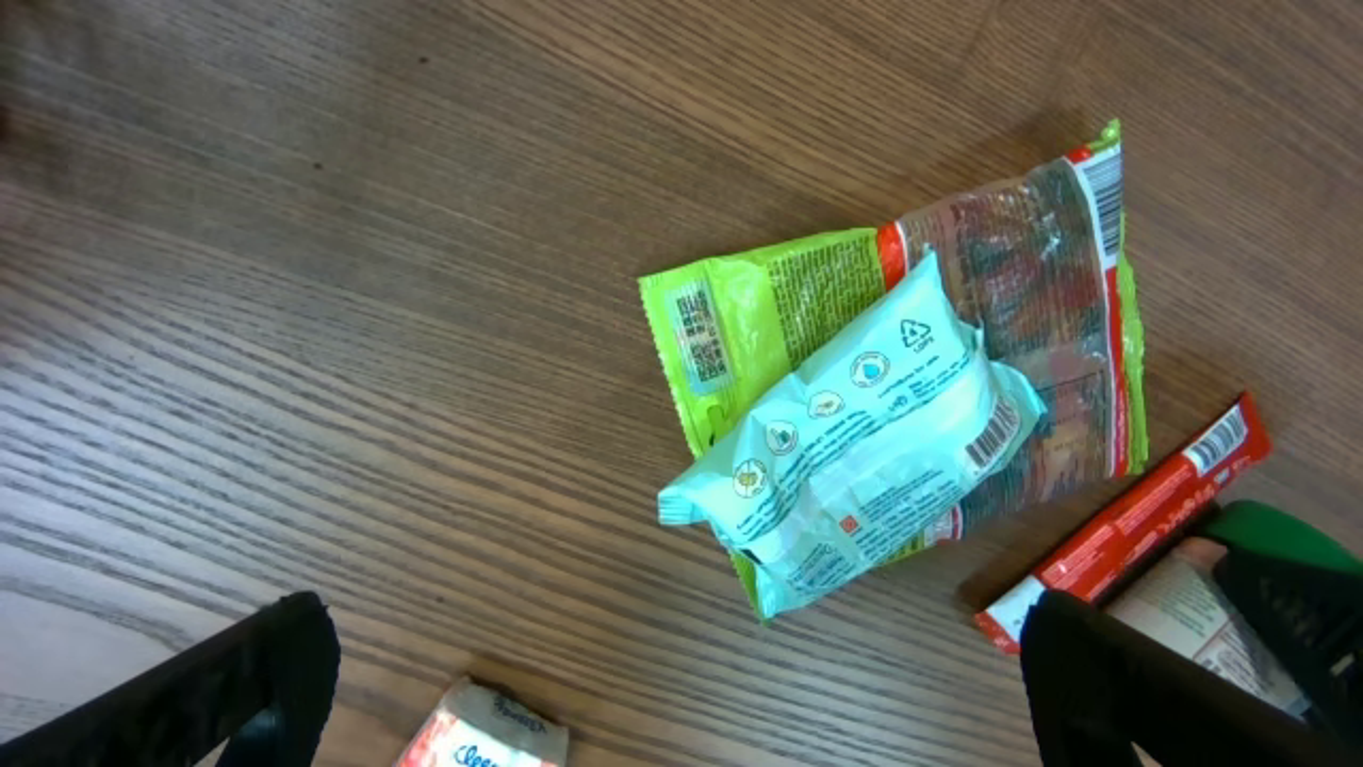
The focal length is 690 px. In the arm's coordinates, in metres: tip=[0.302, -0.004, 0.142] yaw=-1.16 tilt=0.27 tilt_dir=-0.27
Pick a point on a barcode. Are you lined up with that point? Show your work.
Barcode: at (1223, 437)
Where the gripper would land: (606, 371)
Offset right in the picture ≈ 0.263 m
Offset up in the picture ≈ -0.035 m
Picture right, in the arm's axes = (cos(yaw), sin(yaw)) = (cos(-1.16), sin(-1.16)) = (0.399, -0.917)
Picture up, in the arm's axes = (-sin(yaw), cos(yaw)) = (0.917, 0.399)
Move = offset right × picture right + offset up × picture up = 0.263 × (0.399, -0.917) + (-0.035) × (0.917, 0.399) = (0.073, -0.255) m
Goal = tip + move = (0.302, -0.004) + (0.073, -0.255) = (0.375, -0.259) m
Distance to move = √(0.073² + (-0.255)²) = 0.265 m
Lined up (within 0.02 m)? 0.265 ≥ 0.02, so no
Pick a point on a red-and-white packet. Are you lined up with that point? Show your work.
Red-and-white packet: at (1142, 518)
Where the gripper would land: (606, 371)
Offset right in the picture ≈ 0.225 m
Offset up in the picture ≈ -0.067 m
Picture right, in the arm's axes = (cos(yaw), sin(yaw)) = (cos(-1.16), sin(-1.16)) = (0.399, -0.917)
Picture up, in the arm's axes = (-sin(yaw), cos(yaw)) = (0.917, 0.399)
Move = offset right × picture right + offset up × picture up = 0.225 × (0.399, -0.917) + (-0.067) × (0.917, 0.399) = (0.028, -0.233) m
Goal = tip + move = (0.302, -0.004) + (0.028, -0.233) = (0.330, -0.237) m
Distance to move = √(0.028² + (-0.233)²) = 0.235 m
Lined up (within 0.02 m)? 0.235 ≥ 0.02, so no
